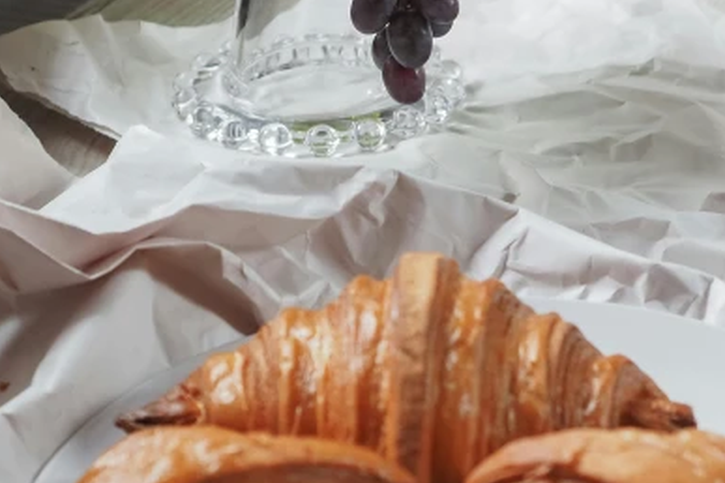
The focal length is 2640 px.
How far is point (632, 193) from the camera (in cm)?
102.7
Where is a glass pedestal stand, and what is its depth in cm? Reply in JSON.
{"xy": [310, 8], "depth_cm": 110.9}
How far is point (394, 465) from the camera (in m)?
0.78
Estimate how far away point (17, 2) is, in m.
1.23
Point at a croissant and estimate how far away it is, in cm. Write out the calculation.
Position in the image: (418, 377)
Edge pixels: (120, 422), (682, 405)
Apparent size = sqrt((682 - 120)**2 + (422 - 405)**2) = 562 px
True size ~ 17.0 cm
Distance = focal length * true size / apparent size = 2640 * 17.0 / 562 = 79.9 cm
